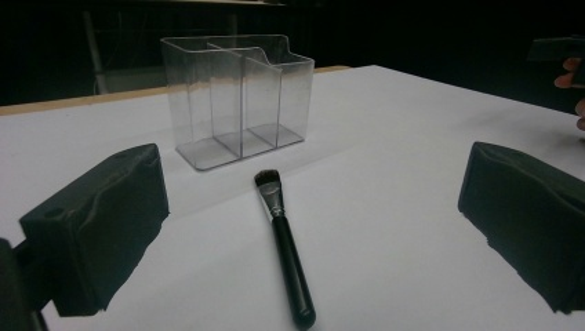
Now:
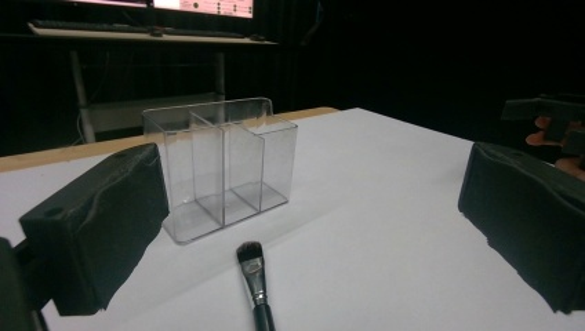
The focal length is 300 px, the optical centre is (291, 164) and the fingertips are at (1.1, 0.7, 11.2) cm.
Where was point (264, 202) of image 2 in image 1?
[280, 139]
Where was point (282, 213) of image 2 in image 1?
[298, 149]
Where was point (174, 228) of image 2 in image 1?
[194, 158]
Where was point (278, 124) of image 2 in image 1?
[294, 62]
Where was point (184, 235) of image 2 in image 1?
[203, 164]
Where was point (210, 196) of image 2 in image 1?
[228, 134]
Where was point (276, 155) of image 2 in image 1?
[292, 96]
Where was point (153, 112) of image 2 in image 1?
[172, 40]
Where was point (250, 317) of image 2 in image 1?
[269, 228]
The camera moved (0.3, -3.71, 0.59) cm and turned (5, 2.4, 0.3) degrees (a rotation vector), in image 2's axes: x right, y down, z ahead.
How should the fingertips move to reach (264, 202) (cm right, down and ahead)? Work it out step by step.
Match in image 1: (280, 139)
Lens distortion: small
With the camera's turn undone = (280, 139) rotated by (-5, -2.4, -0.3) degrees = (267, 165)
Shift in y = 165 - 202 = -37 px
Pixels from centre = 165 - 164 = 1 px
Depth = (focal length * move down - pixels from centre * move ahead) / shift = (300 * (-3.71) - 1 * 0.59) / (-37) = (-1113 - 0.59) / (-37) = -1113.59 / (-37) = 30.1 cm
Right of the camera = (x - centre x) * depth / focal length = (264 - 291) * 30.1 / 300 = -2.7 cm
Down from the camera = (y - centre y) * depth / focal length = (202 - 164) * 30.1 / 300 = 3.8 cm
Offset = (right, down, depth) - fingertips = (-2.7, 3.8, 30.1) - (1.1, 0.7, 11.2) = (-3.8, 3.1, 18.9) cm
Between the fingers? no
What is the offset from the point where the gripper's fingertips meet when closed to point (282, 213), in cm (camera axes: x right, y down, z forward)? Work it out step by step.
Match in image 1: (298, 149)
Lens distortion: small
With the camera's turn undone = (298, 149) rotated by (-5, -2.4, -0.3) degrees = (285, 175)
Shift in y = 175 - 213 = -38 px
Pixels from centre = 175 - 164 = 11 px
Depth = (focal length * move down - pixels from centre * move ahead) / shift = (300 * (-3.71) - 11 * 0.59) / (-38) = (-1113 - 6.49) / (-38) = -1119.49 / (-38) = 29.5 cm
Right of the camera = (x - centre x) * depth / focal length = (282 - 291) * 29.5 / 300 = -0.9 cm
Down from the camera = (y - centre y) * depth / focal length = (213 - 164) * 29.5 / 300 = 4.8 cm
Offset = (right, down, depth) - fingertips = (-0.9, 4.8, 29.5) - (1.1, 0.7, 11.2) = (-2.0, 4.1, 18.3) cm
Between the fingers? no
